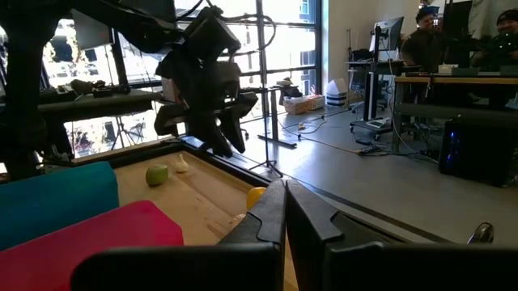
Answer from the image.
Width-wise, the green fruit comes in at 4.5 cm.
